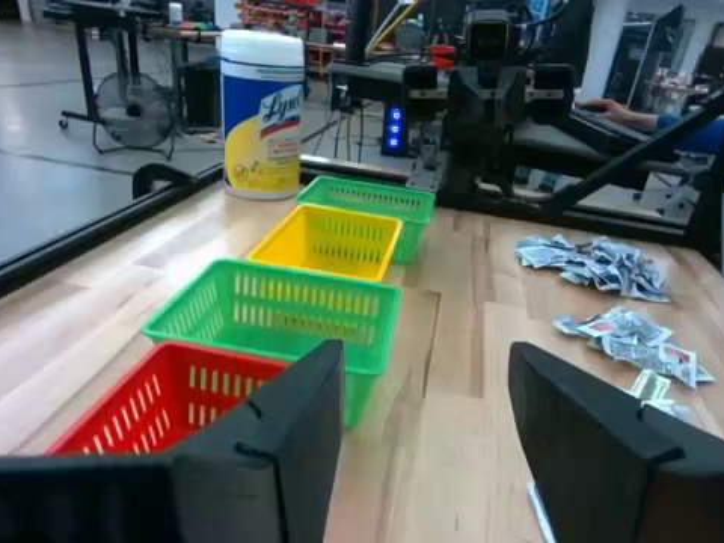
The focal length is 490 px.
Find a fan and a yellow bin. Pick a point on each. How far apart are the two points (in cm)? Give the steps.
Fan: pixel (131, 97), depth ≈ 315.1 cm
Yellow bin: pixel (337, 242), depth ≈ 49.8 cm
Offset in the image plane ≈ 195.7 cm
Depth offset = 315.1 - 49.8 = 265.3 cm
Total distance = √(offset in the image plane² + depth offset²) = √(195.7² + 265.3²) = 329.7 cm
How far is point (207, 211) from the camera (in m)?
0.539
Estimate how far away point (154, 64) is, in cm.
358.0
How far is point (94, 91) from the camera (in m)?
3.285
